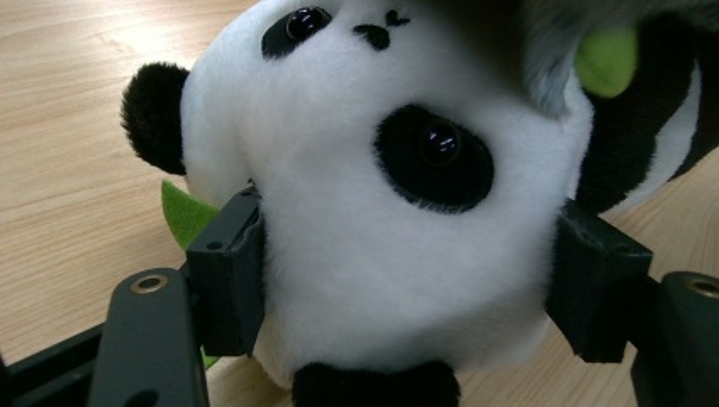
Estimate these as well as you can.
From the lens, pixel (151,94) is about ten centimetres away.
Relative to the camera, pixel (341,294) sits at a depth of seven centimetres.
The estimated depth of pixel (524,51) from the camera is eight centimetres.
